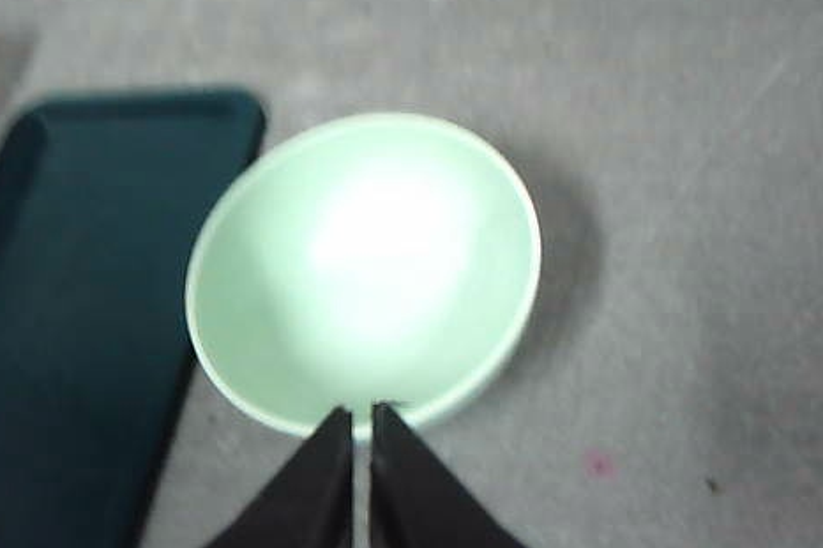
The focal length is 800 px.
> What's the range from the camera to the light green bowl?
approximately 369 mm
